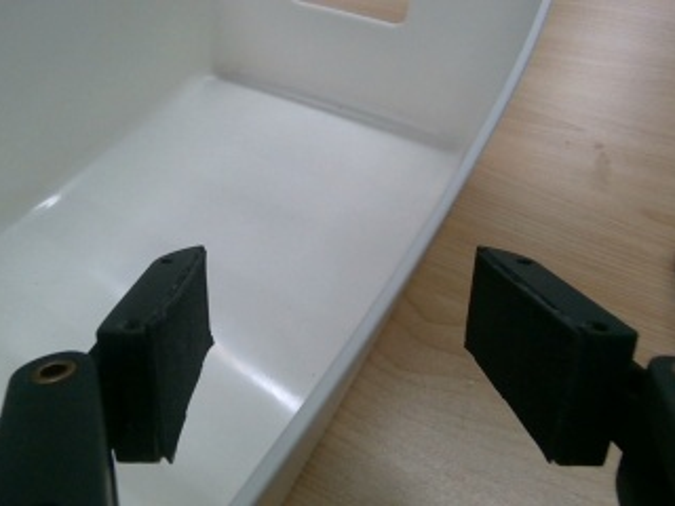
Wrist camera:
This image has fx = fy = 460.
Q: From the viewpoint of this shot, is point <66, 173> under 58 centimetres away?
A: yep
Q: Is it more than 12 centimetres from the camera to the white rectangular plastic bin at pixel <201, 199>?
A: yep
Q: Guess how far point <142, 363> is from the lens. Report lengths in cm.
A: Looks like 6.5 centimetres.
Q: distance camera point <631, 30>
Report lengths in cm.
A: Its depth is about 34.9 centimetres.
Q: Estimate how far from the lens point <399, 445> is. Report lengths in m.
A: It's roughly 0.162 metres from the lens.
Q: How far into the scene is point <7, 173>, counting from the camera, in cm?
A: About 20.9 centimetres.
